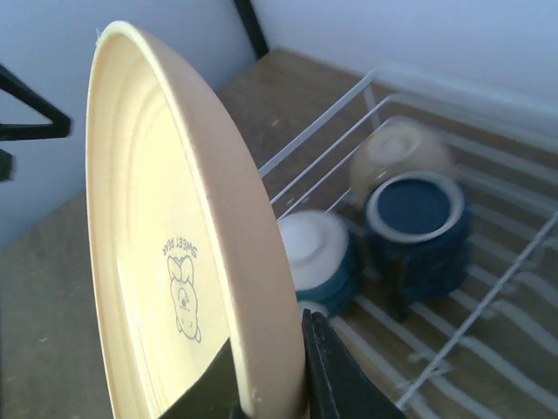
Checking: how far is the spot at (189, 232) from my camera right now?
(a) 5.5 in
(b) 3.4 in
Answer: a
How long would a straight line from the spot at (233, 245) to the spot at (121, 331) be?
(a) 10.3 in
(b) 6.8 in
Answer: b
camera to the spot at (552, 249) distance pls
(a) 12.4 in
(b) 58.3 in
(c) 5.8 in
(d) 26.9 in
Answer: a
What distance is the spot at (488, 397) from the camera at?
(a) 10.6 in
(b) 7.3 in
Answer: a
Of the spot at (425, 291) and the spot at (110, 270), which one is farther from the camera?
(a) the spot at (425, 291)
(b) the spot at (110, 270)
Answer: a
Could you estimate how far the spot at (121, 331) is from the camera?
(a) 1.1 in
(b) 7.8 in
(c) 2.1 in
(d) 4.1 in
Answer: b
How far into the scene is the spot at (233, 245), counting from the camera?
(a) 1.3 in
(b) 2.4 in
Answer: b
